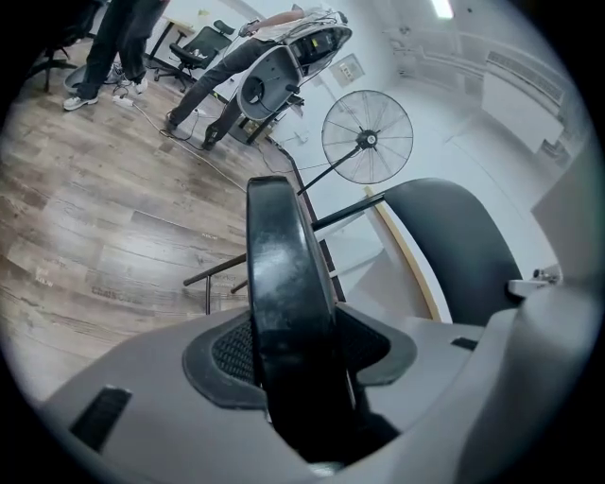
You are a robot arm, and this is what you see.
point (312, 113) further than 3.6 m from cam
No.
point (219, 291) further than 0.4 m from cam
Yes.
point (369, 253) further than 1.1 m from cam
Yes.
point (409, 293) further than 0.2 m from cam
Yes.
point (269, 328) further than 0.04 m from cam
Yes.
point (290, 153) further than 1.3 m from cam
Yes.
